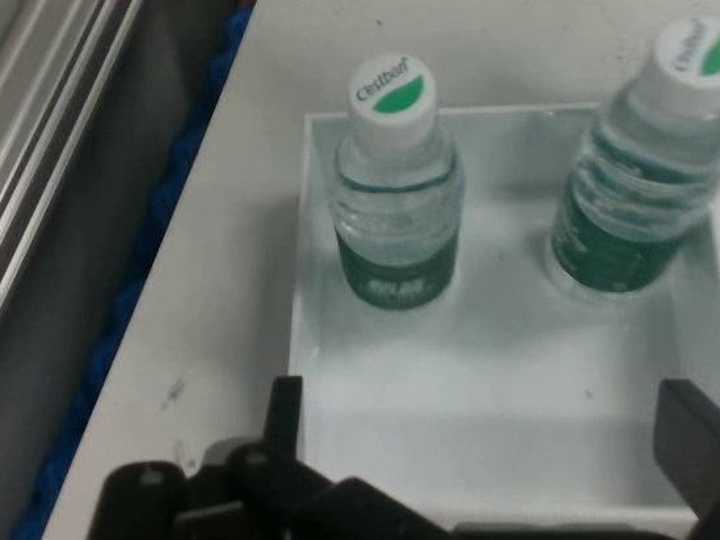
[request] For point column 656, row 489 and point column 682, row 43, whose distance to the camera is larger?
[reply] point column 656, row 489
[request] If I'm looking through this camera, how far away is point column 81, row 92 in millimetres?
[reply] 587 mm
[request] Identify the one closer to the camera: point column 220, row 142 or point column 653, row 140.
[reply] point column 653, row 140
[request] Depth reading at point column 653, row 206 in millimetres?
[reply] 334 mm
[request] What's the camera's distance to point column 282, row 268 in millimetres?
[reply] 472 mm
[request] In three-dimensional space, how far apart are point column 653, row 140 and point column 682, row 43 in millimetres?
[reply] 39 mm
